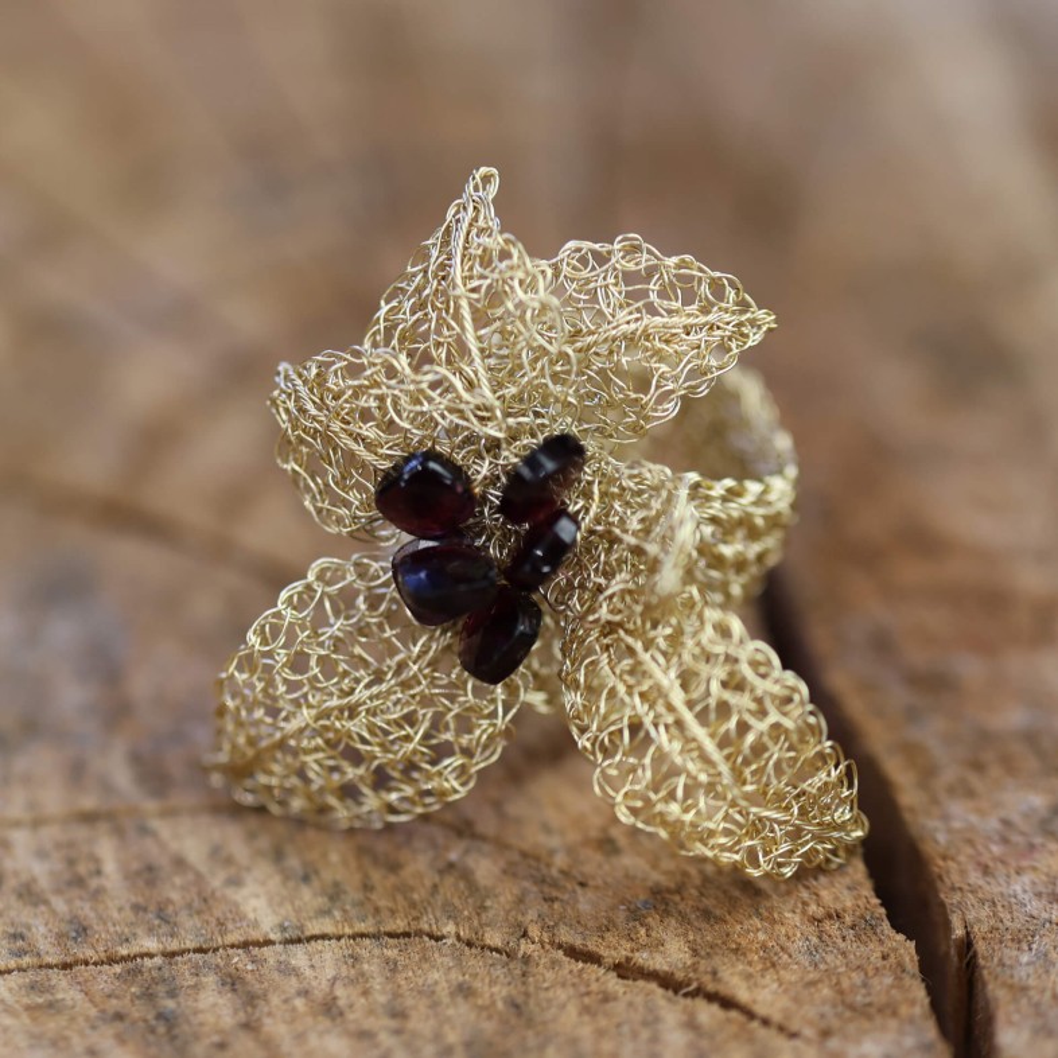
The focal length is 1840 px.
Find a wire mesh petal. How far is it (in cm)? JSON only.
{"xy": [353, 706], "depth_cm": 9.9}
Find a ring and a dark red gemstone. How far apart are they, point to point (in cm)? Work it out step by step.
Ring: pixel (541, 556), depth ≈ 9.5 cm
Dark red gemstone: pixel (443, 579), depth ≈ 9.4 cm
Difference in the image plane ≈ 0.5 cm
Depth difference = 9.5 - 9.4 = 0.1 cm
Distance = sqrt(difference in the image plane^2 + depth difference^2) = sqrt(0.5^2 + 0.1^2) = 0.5 cm
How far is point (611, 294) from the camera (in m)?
0.097
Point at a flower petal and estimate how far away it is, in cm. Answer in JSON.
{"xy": [431, 369], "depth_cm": 9.4}
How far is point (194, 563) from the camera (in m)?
0.125
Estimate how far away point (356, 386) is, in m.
0.096
